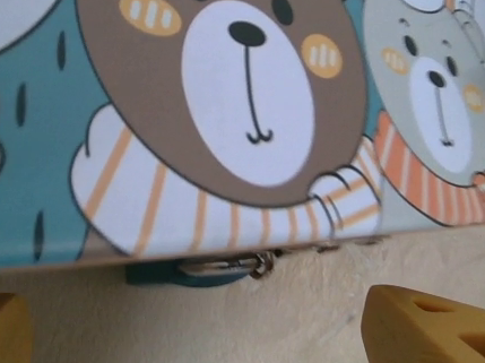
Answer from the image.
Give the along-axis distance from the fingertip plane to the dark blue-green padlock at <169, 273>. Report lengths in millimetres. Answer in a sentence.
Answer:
To be level with the dark blue-green padlock at <169, 273>, the gripper must still advance 30 millimetres.
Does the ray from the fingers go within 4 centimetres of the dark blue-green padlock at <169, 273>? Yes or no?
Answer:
yes
